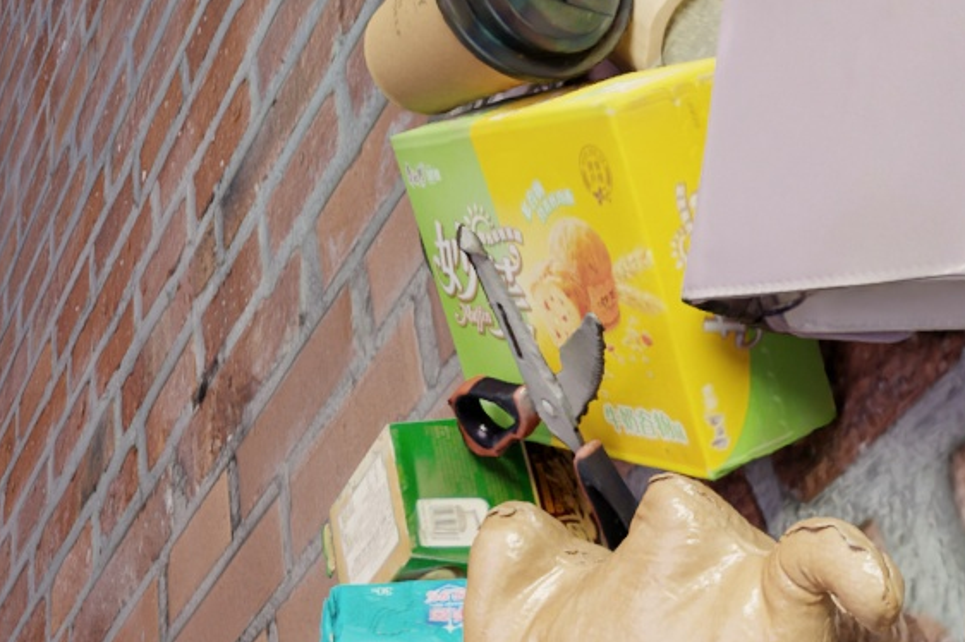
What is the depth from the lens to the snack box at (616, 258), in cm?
69.7
